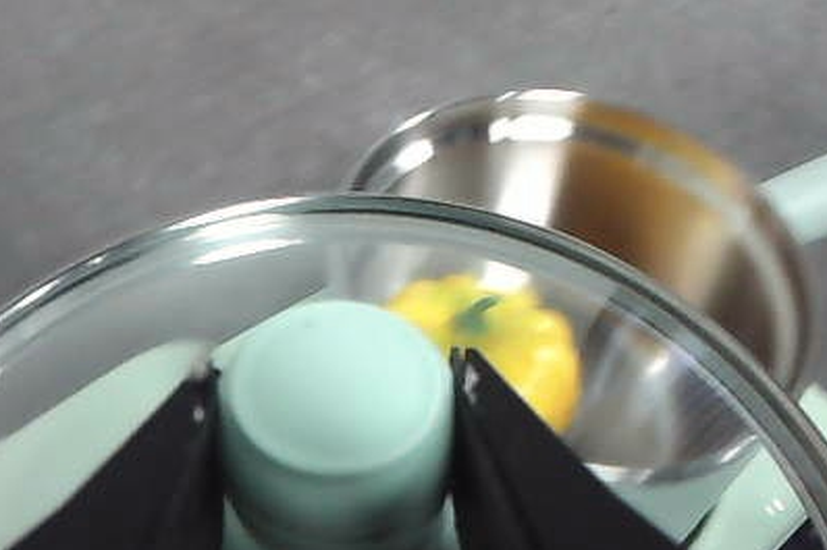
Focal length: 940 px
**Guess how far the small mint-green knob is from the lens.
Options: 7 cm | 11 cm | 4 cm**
11 cm

